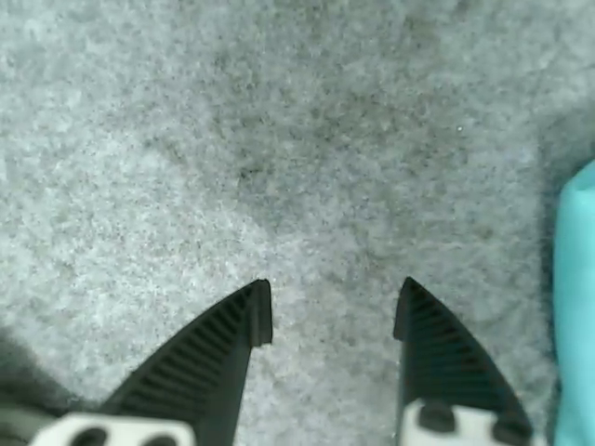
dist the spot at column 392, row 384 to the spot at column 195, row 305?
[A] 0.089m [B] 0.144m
[A]
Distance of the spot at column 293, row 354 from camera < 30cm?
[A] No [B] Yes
[B]
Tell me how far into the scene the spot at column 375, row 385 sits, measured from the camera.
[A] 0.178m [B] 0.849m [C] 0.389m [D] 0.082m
[A]
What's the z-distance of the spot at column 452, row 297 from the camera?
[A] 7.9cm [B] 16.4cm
[B]
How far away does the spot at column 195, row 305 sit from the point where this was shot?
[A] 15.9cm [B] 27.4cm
[A]
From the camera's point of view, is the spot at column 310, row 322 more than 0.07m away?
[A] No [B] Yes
[B]
